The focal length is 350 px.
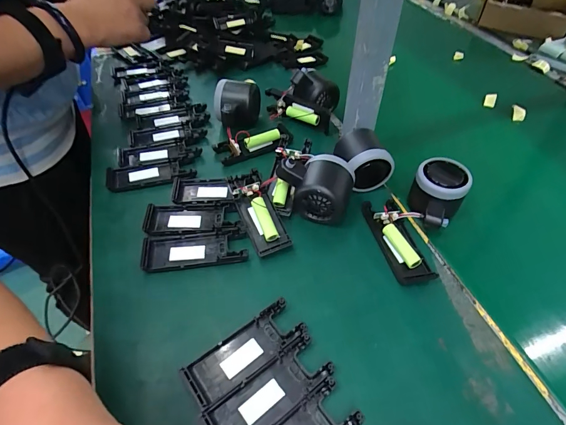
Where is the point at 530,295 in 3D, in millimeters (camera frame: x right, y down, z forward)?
(622, 208, 881)

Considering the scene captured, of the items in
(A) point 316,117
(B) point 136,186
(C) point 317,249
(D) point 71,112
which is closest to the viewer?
(C) point 317,249

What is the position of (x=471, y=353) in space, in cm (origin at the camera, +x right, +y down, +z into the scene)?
(16.0, 12.1, 29.9)

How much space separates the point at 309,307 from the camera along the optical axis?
1.080 feet

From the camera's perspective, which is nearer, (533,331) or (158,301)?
(158,301)

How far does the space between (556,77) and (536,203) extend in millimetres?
253

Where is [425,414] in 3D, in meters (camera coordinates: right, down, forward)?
(0.109, 0.156, 0.270)

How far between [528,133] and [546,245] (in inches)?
12.22

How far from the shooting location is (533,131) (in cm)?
62.8

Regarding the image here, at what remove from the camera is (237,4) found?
0.784m

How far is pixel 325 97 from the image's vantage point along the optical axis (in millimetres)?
505

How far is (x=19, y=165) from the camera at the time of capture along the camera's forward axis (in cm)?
45.6

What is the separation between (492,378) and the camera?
11.27 inches

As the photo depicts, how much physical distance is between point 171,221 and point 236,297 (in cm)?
11.8

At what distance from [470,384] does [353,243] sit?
0.159 meters

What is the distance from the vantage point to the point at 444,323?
0.317 meters

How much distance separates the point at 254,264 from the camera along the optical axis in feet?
1.164

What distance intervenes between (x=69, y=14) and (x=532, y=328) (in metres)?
1.199

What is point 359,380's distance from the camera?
0.944 feet

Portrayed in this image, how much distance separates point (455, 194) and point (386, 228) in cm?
8.8

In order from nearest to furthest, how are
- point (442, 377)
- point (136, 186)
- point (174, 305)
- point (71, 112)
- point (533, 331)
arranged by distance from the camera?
point (442, 377) → point (174, 305) → point (136, 186) → point (71, 112) → point (533, 331)

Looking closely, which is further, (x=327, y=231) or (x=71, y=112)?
(x=71, y=112)

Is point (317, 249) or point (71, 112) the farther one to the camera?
point (71, 112)
